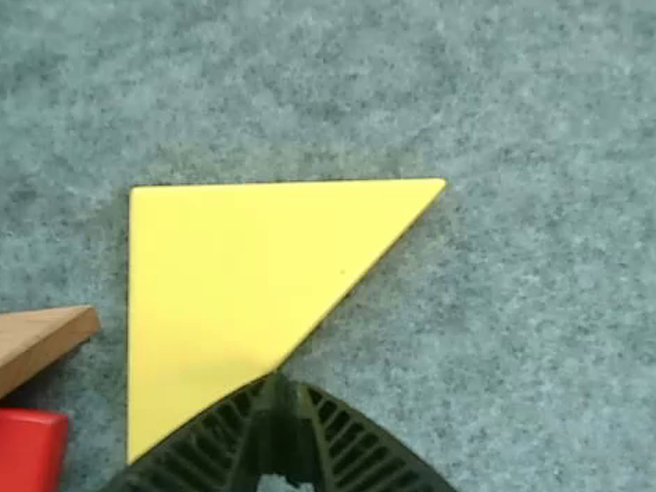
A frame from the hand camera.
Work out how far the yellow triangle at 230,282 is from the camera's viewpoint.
5.1 inches

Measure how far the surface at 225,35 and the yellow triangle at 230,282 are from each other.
2.5 inches

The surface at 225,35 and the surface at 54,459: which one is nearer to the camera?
the surface at 54,459

